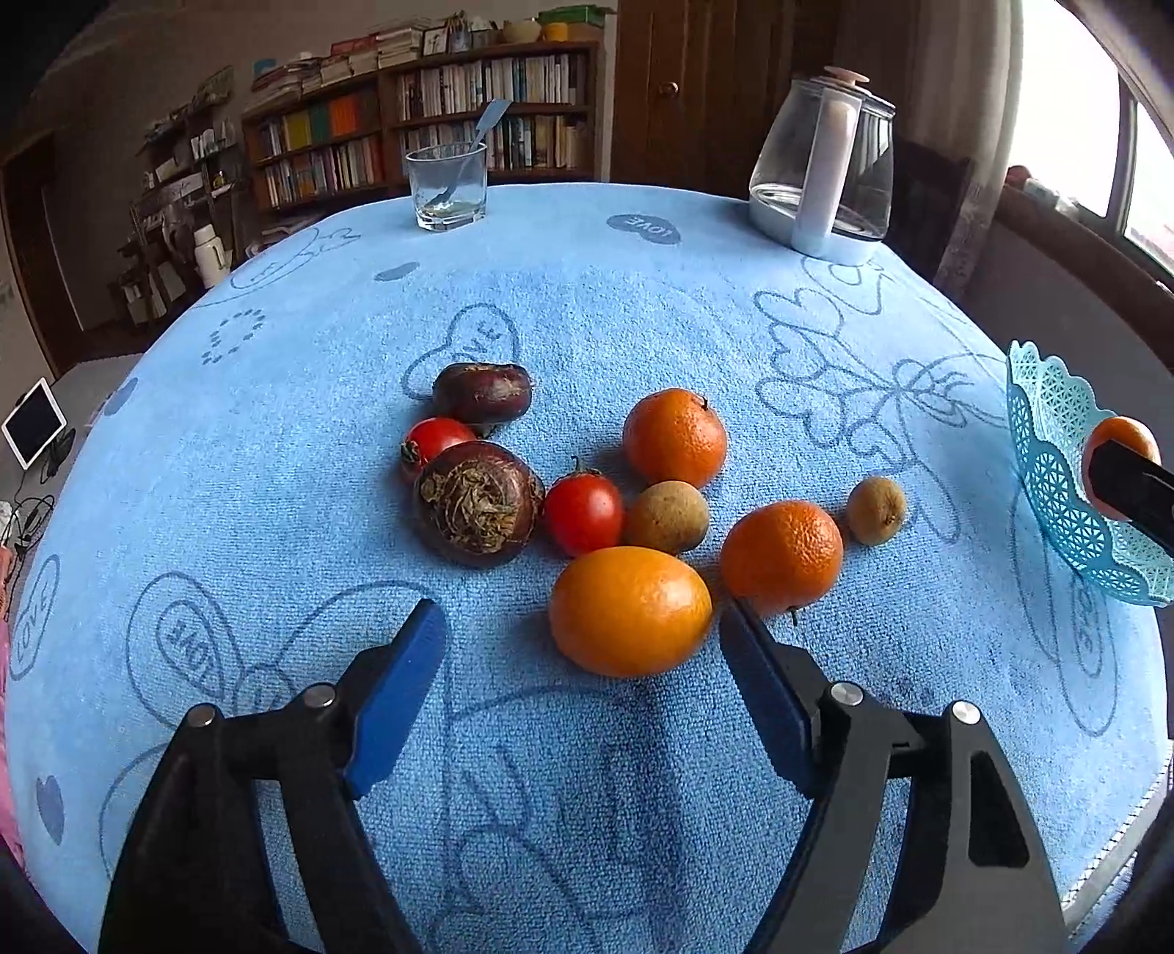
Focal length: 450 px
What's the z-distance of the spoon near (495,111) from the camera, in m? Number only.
0.263

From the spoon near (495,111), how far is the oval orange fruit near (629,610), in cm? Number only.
37.2

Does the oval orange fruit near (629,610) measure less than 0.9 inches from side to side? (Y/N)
N

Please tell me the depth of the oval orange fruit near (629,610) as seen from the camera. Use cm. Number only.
10.8

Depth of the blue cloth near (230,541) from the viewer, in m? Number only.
0.142

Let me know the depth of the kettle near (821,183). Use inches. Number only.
10.4

